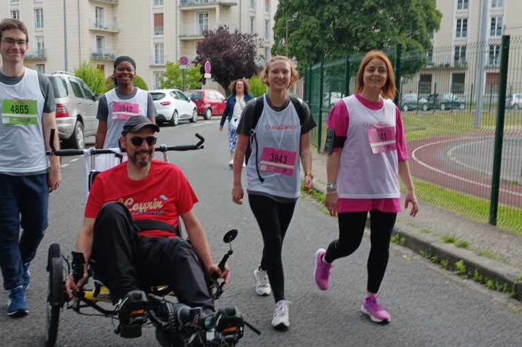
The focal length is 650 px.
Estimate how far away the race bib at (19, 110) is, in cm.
399.0
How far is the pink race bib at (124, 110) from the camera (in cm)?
530.0
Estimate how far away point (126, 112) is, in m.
5.29
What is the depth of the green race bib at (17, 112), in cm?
399.0
